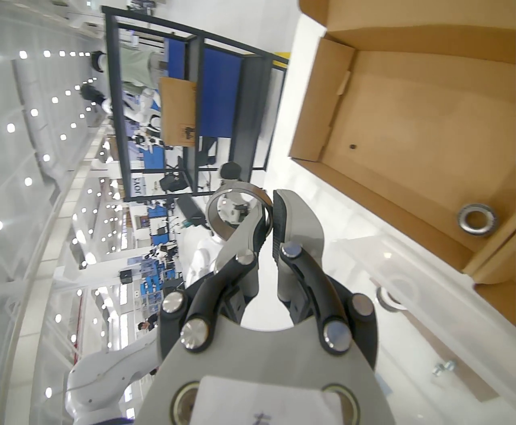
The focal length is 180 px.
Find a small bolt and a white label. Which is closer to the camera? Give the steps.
Small bolt: pixel (291, 250), depth: about 8.3 cm
White label: pixel (223, 402), depth: about 4.4 cm
Comparison: 4.4 < 8.3
Closer to the camera: white label
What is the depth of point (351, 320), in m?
0.064
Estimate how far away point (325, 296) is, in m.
0.066
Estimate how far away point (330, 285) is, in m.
0.070
